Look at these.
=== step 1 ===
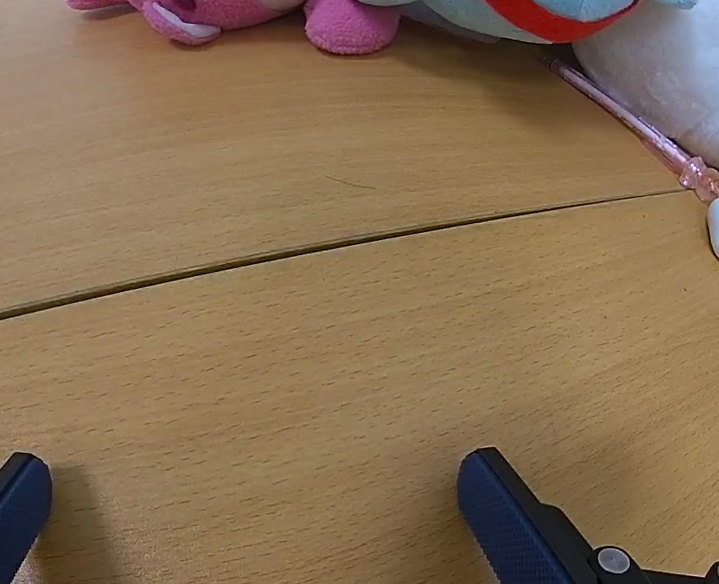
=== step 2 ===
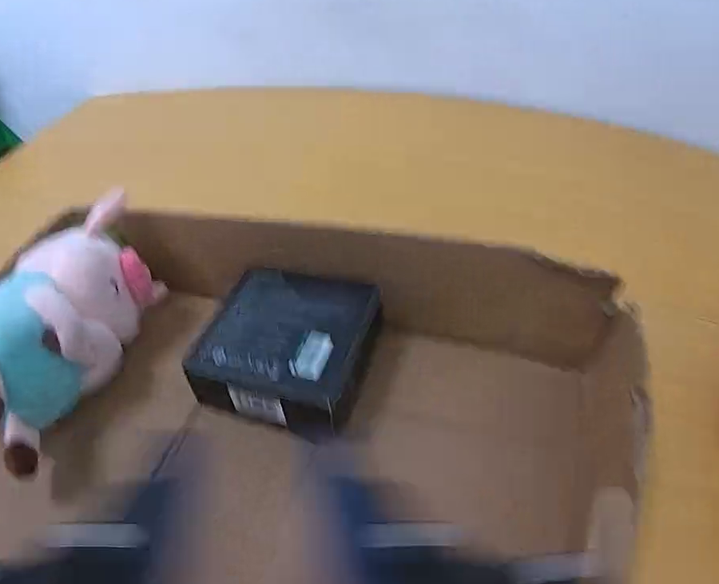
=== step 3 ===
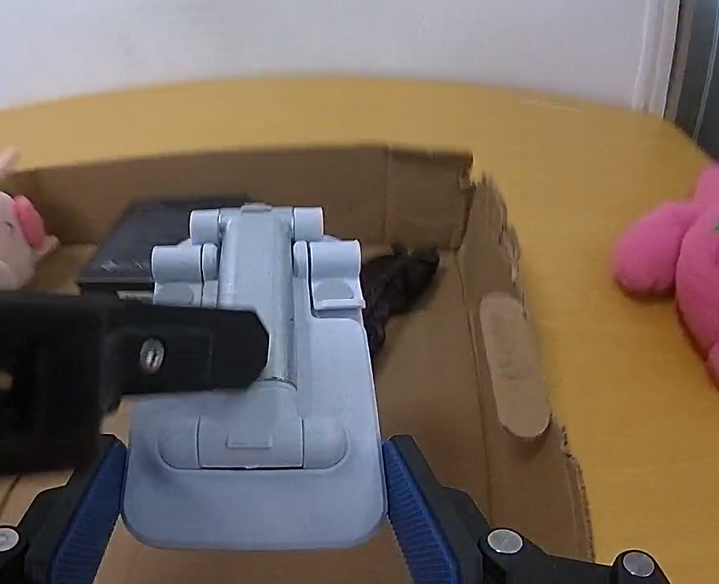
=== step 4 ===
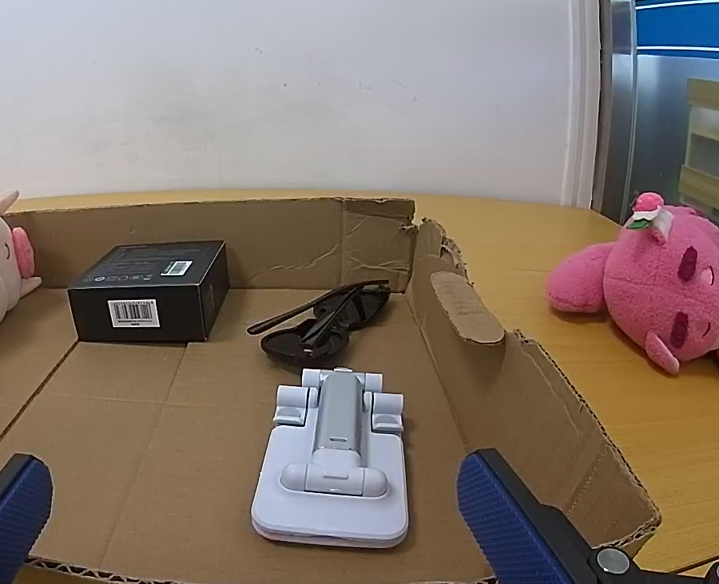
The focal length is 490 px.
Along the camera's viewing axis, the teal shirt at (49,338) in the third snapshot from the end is 24.6cm out.
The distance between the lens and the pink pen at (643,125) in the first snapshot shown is 25.9cm.
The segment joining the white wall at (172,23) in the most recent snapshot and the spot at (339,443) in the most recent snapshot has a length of 80.7cm.
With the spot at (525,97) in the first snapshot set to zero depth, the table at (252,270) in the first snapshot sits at -11.2cm.
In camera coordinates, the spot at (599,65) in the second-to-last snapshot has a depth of 71.0cm.
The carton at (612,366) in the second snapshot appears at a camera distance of 28.5cm.
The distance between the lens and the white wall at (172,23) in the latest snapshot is 72.5cm.
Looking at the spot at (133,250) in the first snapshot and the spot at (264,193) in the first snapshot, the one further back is the spot at (264,193) in the first snapshot.
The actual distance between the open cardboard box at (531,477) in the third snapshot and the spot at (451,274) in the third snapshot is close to 18.5cm.
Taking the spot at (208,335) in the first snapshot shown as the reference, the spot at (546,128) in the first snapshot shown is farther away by 10.9cm.
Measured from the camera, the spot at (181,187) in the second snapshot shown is 52.2cm away.
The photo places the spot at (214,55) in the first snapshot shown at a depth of 24.0cm.
